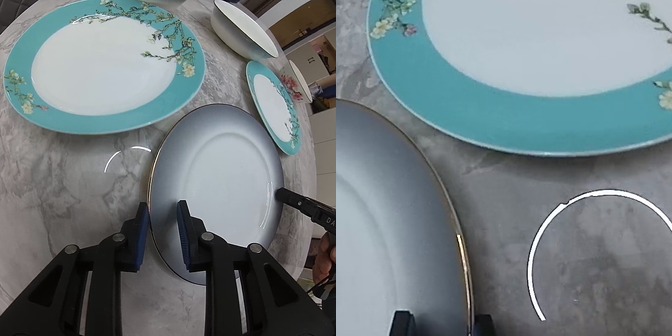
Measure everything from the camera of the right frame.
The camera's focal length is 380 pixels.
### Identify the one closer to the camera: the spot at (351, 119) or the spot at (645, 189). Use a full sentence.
When the spot at (351, 119) and the spot at (645, 189) are compared by distance to the camera, the closer is the spot at (645, 189).

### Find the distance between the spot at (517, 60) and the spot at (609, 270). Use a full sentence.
Measured in 3D, the distance from the spot at (517, 60) to the spot at (609, 270) is 8.6 cm.

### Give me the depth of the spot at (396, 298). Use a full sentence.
The camera is separated from the spot at (396, 298) by 13.6 cm.

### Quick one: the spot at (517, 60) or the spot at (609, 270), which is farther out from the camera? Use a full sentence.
Of the two, the spot at (609, 270) and the spot at (517, 60), the farther is the spot at (517, 60).

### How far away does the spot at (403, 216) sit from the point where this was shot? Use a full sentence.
The distance from the camera to the spot at (403, 216) is 14.4 cm.

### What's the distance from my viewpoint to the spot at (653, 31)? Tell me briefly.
The depth of the spot at (653, 31) is 13.1 cm.

